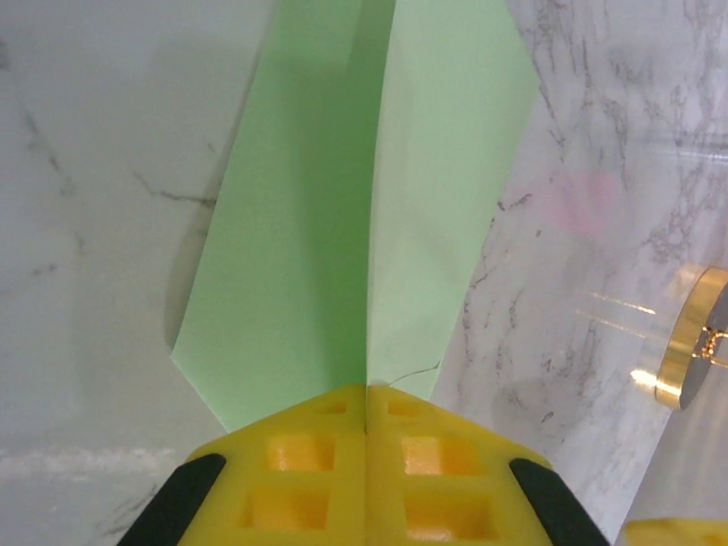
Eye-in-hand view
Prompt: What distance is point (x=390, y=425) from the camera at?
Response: 0.072 m

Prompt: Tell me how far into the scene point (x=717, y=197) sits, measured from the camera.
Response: 0.378 m

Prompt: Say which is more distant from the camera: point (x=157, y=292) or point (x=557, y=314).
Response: point (x=557, y=314)

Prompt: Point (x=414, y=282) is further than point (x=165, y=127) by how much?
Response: 0.056 m

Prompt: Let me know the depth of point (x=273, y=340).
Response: 0.108 m

